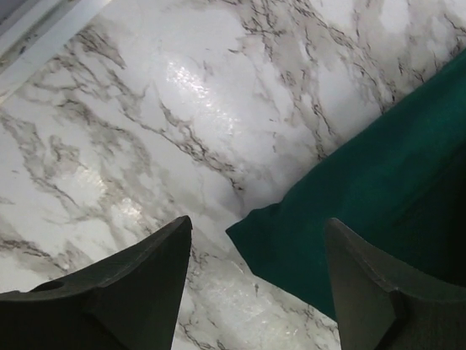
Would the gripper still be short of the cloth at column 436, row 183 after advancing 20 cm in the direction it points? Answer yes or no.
no

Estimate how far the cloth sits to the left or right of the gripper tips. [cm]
14.9 cm to the right

